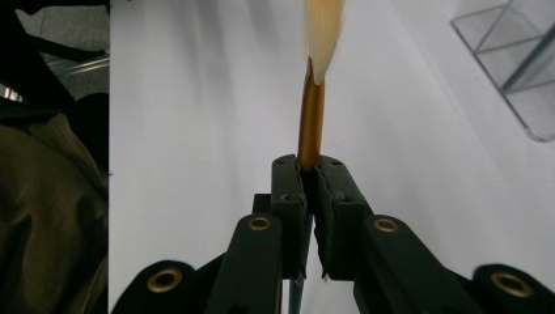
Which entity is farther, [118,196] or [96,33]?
[96,33]

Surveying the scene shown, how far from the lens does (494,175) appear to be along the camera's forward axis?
0.616 ft

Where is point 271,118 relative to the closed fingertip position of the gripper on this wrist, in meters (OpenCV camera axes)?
(-0.013, -0.037, 0.115)

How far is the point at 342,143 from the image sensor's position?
21.1 cm

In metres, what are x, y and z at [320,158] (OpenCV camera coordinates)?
(0.015, 0.001, 0.099)

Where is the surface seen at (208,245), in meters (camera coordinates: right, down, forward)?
(-0.046, 0.060, 0.192)

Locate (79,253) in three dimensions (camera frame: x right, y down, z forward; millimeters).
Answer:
(-197, 96, 281)

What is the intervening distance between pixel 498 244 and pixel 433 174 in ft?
0.176

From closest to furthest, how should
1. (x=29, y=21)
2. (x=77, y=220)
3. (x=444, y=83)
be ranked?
(x=444, y=83) → (x=77, y=220) → (x=29, y=21)

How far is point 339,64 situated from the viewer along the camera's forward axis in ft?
0.791

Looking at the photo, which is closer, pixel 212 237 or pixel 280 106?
pixel 212 237

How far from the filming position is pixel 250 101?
0.237 m

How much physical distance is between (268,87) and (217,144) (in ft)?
0.215

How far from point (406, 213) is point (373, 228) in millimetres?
134

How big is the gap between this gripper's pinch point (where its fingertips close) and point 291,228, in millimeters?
39

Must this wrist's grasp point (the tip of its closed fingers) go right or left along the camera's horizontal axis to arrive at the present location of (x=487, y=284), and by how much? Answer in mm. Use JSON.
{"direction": "right", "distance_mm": 31}

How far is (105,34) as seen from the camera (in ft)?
4.074

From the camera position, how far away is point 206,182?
0.211 m

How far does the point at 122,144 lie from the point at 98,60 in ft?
3.942

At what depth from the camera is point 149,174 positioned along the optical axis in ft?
0.721

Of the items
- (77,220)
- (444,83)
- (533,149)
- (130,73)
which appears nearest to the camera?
(533,149)

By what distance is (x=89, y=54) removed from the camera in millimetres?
1188

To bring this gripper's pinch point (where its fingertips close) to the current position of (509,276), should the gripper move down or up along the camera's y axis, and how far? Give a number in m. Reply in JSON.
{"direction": "down", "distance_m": 0.017}

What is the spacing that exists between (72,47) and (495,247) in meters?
1.480

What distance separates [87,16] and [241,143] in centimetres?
152.7

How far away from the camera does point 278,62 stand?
0.251 m

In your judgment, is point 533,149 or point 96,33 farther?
point 96,33
